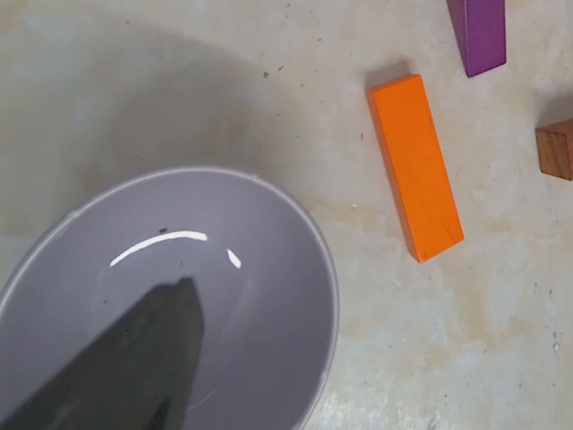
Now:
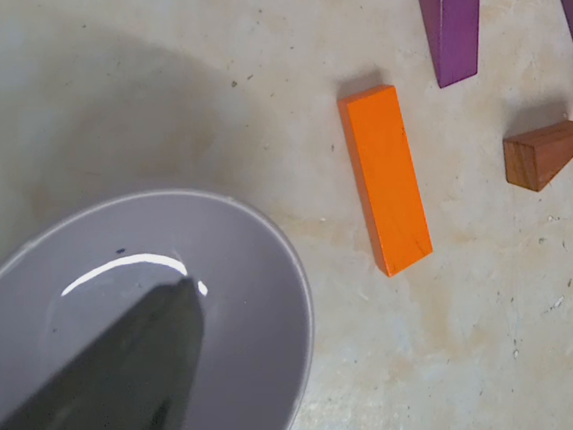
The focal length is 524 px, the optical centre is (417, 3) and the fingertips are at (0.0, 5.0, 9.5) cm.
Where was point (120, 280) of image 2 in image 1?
[163, 254]
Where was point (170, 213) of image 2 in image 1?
[203, 190]
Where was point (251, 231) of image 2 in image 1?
[280, 212]
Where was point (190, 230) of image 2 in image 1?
[222, 208]
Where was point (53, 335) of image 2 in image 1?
[102, 306]
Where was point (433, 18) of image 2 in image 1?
[458, 8]
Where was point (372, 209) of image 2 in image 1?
[402, 196]
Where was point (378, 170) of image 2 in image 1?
[407, 158]
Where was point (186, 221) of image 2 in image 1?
[218, 200]
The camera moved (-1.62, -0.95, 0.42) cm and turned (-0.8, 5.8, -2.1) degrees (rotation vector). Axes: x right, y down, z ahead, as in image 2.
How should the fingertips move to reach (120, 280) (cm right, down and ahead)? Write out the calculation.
Match in image 1: (163, 254)
Lens distortion: small
With the camera's turn undone = (163, 254) rotated by (0.8, -5.8, 2.1) degrees = (86, 248)
Disparity in x = 86 - 120 = -34 px
Pixels from centre = 86 - 417 = -331 px
Depth = (focal length · move right - pixels from centre · move ahead) / disparity = (524 · (-1.62) - (-331) · 0.42) / (-34) = (-848.88 - (-139.02)) / (-34) = -709.86 / (-34) = 20.9 cm
Right of the camera ≈ -12.0 cm
Down from the camera ≈ 10.3 cm
Offset = (right, down, depth) - fingertips = (-12.0, 10.3, 20.9) - (0.0, 5.0, 9.5) = (-12.0, 5.3, 11.4) cm
Would closing now pinch that exact spot? no
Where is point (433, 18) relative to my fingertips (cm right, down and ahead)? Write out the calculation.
Match in image 1: (458, 8)
Lens distortion: small
With the camera's turn undone = (458, 8) rotated by (0.8, -5.8, 2.1) degrees = (405, 1)
Disparity in x = 405 - 433 = -28 px
Pixels from centre = 405 - 417 = -12 px
Depth = (focal length · move right - pixels from centre · move ahead) / disparity = (524 · (-1.62) - (-12) · 0.42) / (-28) = (-848.88 - (-5.04)) / (-28) = -843.84 / (-28) = 30.1 cm
Right of the camera = (x - centre x) · depth / focal length = (433 - 417) · 30.1 / 524 = 0.9 cm
Down from the camera = (y - centre y) · depth / focal length = (18 - 3) · 30.1 / 524 = 0.9 cm
Offset = (right, down, depth) - fingertips = (0.9, 0.9, 30.1) - (0.0, 5.0, 9.5) = (0.9, -4.1, 20.6) cm
Would closing now pinch that exact spot? no
